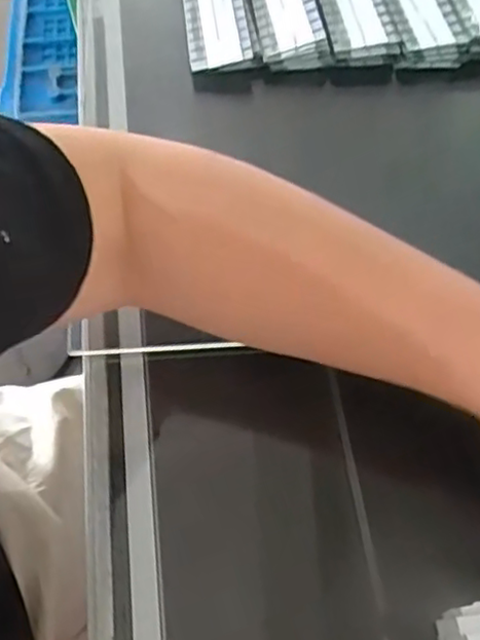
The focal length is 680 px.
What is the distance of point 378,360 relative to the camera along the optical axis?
279 mm

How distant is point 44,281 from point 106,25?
12.00 inches

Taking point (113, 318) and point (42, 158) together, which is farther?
point (113, 318)

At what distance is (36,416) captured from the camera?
507 millimetres

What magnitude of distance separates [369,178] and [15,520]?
0.340 m

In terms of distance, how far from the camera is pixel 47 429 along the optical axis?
495mm

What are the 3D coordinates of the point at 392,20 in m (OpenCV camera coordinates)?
(0.100, -0.196, 0.456)

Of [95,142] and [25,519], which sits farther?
[25,519]

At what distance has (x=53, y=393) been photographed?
510 millimetres

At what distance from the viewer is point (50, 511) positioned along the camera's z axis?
46.0cm

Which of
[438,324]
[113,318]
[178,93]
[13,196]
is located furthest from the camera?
[178,93]

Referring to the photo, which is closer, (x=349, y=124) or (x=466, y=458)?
(x=466, y=458)

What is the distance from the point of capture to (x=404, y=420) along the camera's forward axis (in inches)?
14.61

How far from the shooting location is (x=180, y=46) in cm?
44.8

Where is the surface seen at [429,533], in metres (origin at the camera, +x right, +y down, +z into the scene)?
(0.110, 0.124, 0.386)

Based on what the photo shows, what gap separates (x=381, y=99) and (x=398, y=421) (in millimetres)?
221

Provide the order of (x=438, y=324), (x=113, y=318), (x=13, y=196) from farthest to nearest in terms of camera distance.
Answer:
(x=113, y=318) → (x=438, y=324) → (x=13, y=196)

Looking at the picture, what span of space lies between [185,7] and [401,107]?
0.160 meters

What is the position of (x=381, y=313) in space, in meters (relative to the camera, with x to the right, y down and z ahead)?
(0.055, -0.002, 0.262)

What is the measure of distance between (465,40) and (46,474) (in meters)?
0.400

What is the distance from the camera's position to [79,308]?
29.5cm

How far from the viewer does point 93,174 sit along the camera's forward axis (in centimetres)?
26.3

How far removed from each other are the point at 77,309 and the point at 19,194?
0.076 m
